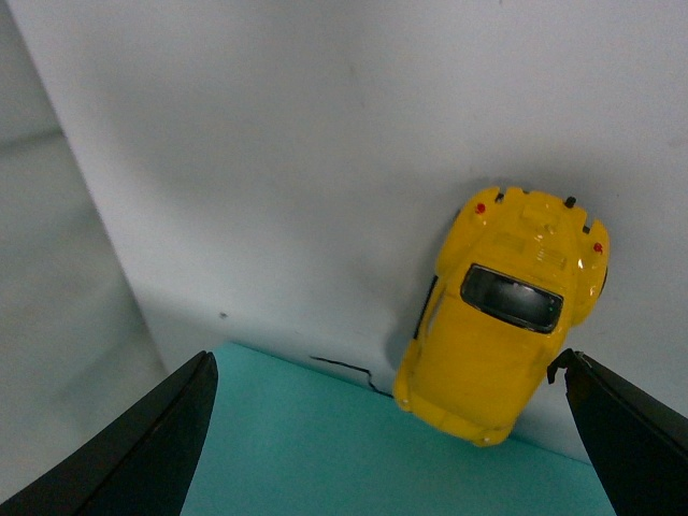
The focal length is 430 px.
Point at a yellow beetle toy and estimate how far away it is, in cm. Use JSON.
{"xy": [505, 317], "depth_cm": 11.1}
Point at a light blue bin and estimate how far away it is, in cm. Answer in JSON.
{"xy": [355, 452], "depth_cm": 17.4}
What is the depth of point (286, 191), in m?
0.172
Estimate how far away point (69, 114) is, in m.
0.200
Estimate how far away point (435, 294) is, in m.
0.128
